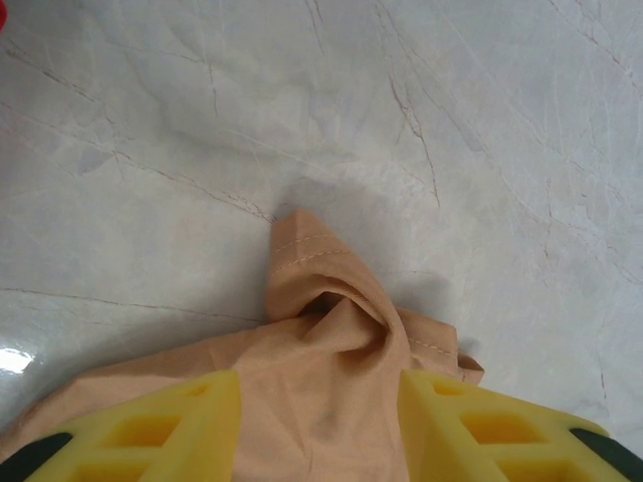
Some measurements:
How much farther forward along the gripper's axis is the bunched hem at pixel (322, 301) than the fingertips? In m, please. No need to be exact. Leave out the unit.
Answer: 0.05
